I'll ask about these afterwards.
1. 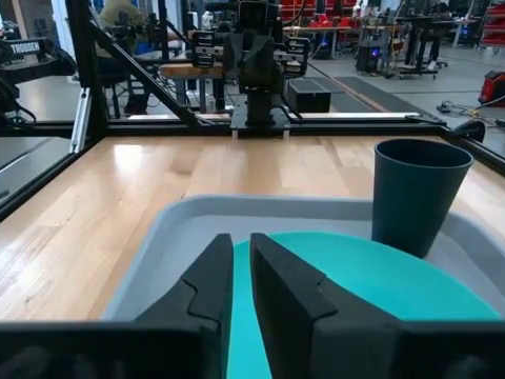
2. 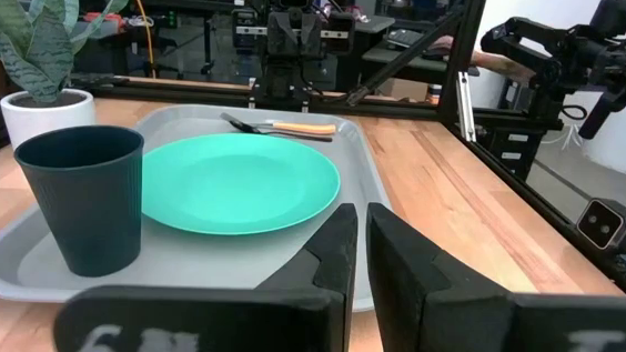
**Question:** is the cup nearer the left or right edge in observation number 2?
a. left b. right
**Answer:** a

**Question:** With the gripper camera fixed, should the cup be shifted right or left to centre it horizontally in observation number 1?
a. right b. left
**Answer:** b

